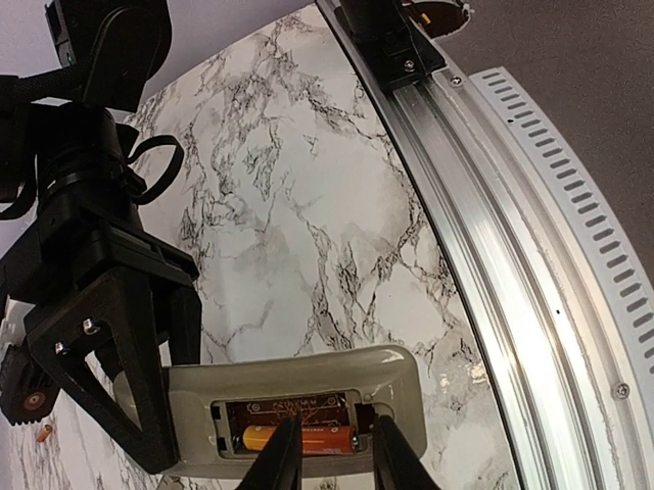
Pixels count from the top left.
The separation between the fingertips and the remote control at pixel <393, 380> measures 30 mm.
